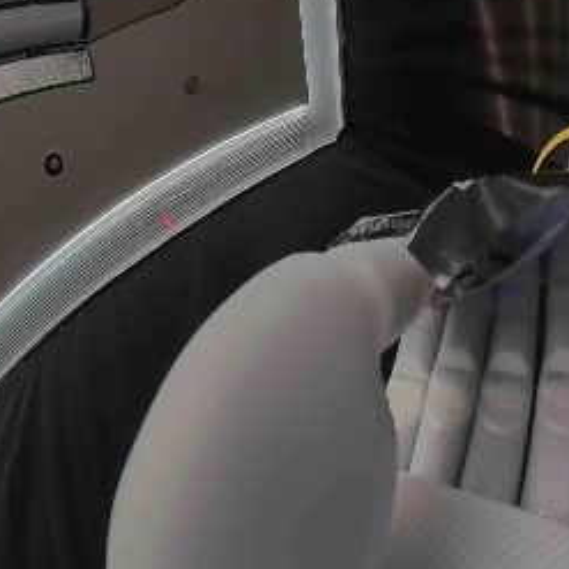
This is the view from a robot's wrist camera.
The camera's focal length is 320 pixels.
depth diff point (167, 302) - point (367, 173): -32.0cm
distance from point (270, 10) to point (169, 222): 86.4cm
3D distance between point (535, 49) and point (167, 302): 152.8cm
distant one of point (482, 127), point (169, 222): point (169, 222)
